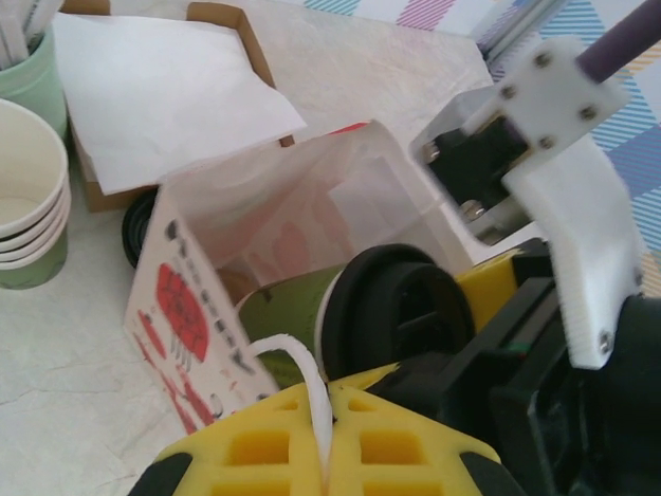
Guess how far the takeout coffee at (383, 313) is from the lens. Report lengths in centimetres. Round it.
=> 15 cm.
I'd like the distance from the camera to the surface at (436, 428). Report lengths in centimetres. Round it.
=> 7 cm.
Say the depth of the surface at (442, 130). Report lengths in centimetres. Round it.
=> 11 cm.
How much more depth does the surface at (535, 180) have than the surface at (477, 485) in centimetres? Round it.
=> 4 cm.
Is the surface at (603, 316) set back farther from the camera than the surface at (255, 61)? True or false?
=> False.
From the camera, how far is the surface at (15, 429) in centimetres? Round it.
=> 30 cm.
